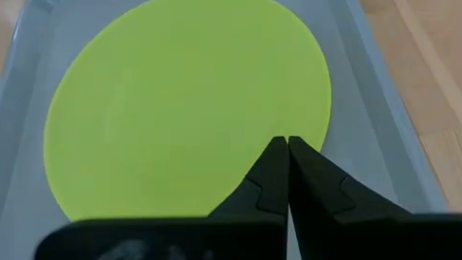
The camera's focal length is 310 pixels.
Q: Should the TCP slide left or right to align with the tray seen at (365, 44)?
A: I'd say right.
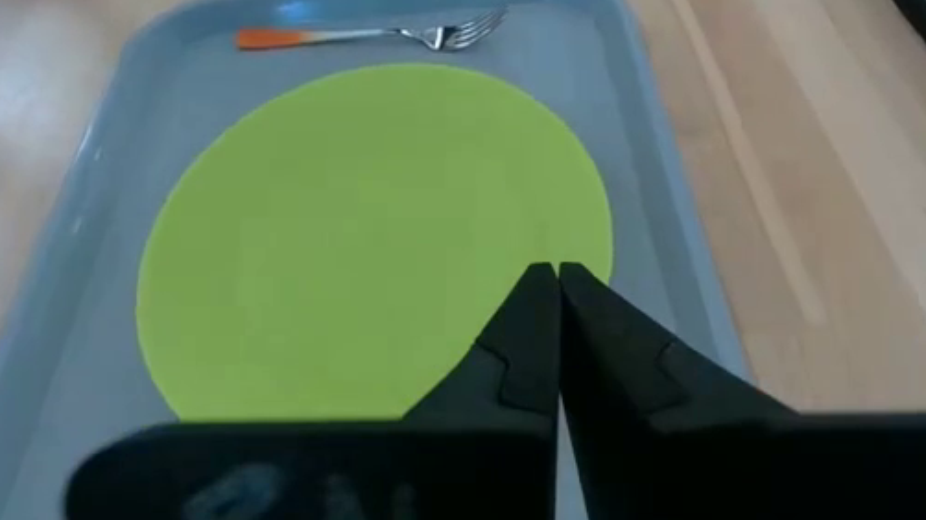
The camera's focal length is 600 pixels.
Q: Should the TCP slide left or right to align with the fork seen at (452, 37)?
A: I'd say left.
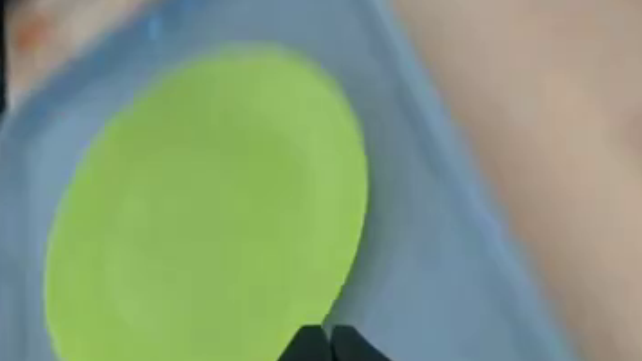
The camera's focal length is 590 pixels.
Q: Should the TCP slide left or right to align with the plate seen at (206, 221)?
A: I'd say left.
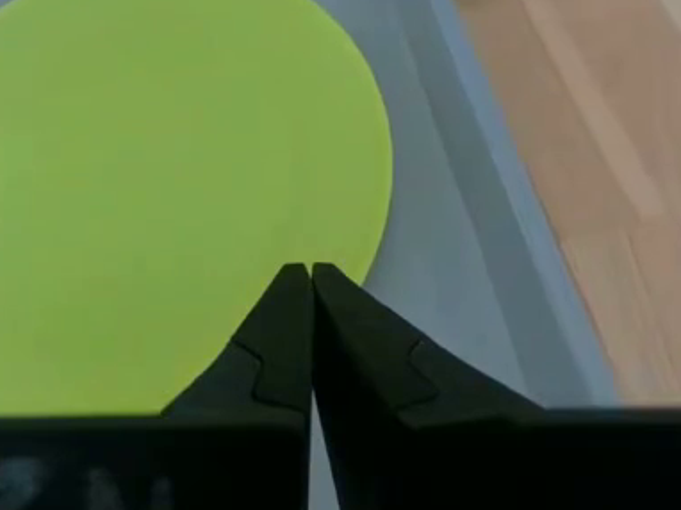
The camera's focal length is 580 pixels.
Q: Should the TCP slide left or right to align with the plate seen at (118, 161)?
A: I'd say left.
